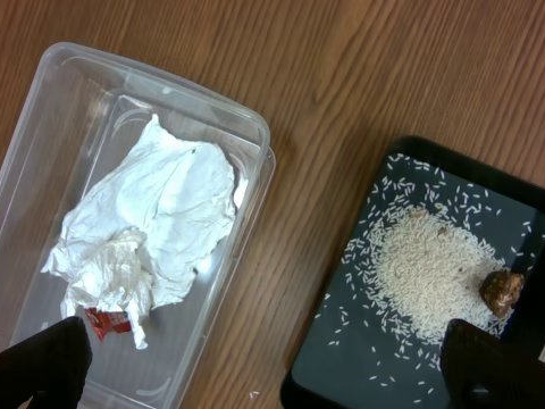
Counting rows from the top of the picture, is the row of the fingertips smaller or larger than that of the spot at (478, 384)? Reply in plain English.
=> The row number is smaller for the fingertips.
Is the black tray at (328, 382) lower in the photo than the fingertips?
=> Yes.
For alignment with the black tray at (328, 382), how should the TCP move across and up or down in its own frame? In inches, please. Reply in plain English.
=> Aiming the tool tip at the black tray without moving forward requires 2.5 in to the right and 9.5 in down.
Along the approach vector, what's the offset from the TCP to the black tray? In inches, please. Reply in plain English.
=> The approach-axis offset between the TCP and the black tray is 7.3 in.
